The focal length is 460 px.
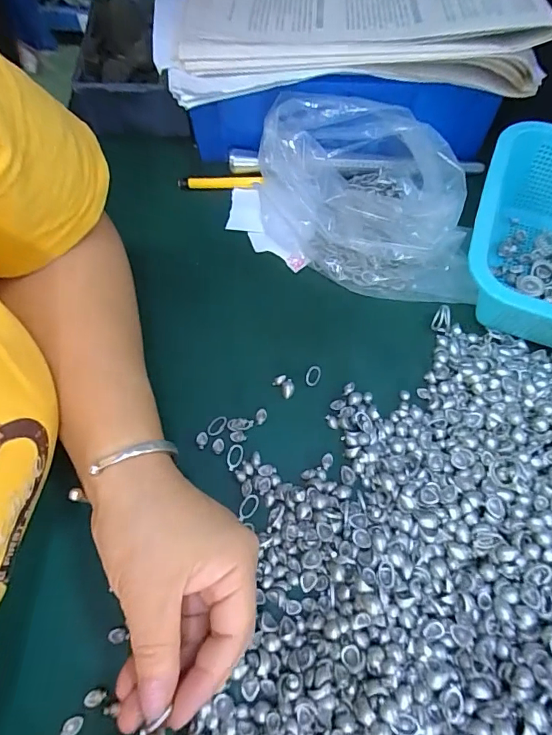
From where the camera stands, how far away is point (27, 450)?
23.2 cm

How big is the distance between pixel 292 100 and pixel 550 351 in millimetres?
283

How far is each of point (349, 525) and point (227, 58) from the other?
34.6cm

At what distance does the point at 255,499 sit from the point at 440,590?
12.5 centimetres

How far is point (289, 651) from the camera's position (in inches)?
10.10

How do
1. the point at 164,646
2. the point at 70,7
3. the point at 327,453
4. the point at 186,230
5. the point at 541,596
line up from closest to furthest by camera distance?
the point at 164,646 < the point at 541,596 < the point at 327,453 < the point at 186,230 < the point at 70,7

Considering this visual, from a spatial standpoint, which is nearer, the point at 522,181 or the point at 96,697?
the point at 96,697

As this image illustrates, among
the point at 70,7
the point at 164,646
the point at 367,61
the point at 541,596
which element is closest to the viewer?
the point at 164,646

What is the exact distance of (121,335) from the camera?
0.282 meters

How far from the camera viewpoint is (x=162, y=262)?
0.401 metres

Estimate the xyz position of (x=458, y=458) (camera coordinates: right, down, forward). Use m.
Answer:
(0.125, 0.062, 0.292)

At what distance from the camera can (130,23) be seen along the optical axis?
0.456 metres

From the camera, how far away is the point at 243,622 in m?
0.219

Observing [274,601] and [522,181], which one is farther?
[522,181]

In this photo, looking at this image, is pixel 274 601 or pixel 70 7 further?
pixel 70 7

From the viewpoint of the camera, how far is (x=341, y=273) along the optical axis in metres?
0.380

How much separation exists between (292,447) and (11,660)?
0.193 metres

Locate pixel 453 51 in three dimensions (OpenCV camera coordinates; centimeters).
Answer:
(13.5, -23.4, 32.7)

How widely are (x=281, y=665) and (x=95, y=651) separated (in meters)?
0.103

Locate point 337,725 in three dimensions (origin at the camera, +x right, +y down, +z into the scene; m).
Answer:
(0.034, 0.186, 0.232)

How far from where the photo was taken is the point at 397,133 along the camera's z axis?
363mm

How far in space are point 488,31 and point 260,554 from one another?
0.392 metres

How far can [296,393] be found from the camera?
33.4 centimetres
